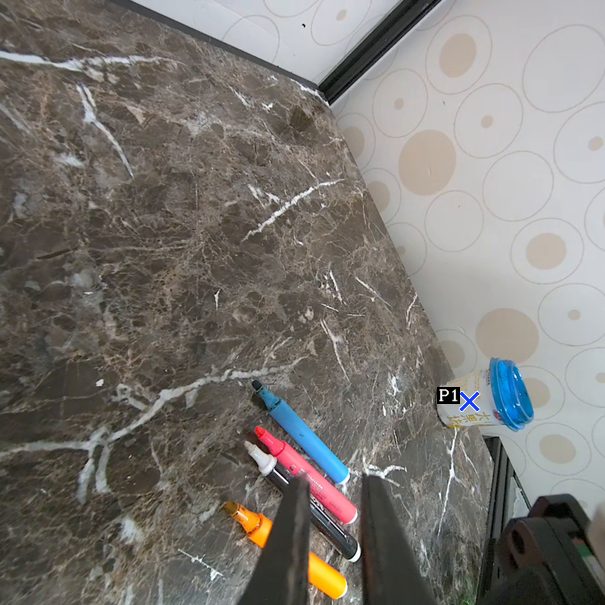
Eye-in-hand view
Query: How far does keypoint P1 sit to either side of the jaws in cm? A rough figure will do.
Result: 19 cm right
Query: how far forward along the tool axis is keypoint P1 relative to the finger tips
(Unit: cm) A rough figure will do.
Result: 31 cm
